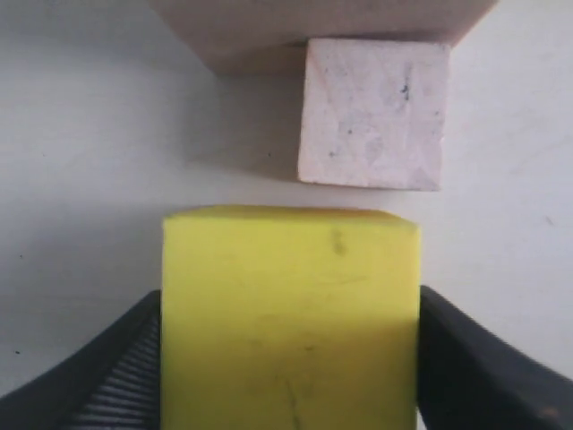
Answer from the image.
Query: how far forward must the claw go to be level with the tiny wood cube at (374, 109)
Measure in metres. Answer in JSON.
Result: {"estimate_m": 0.021}
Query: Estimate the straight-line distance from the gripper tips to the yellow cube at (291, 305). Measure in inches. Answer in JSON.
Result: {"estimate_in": 0.9}
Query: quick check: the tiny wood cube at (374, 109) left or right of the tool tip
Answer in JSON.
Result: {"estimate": "right"}
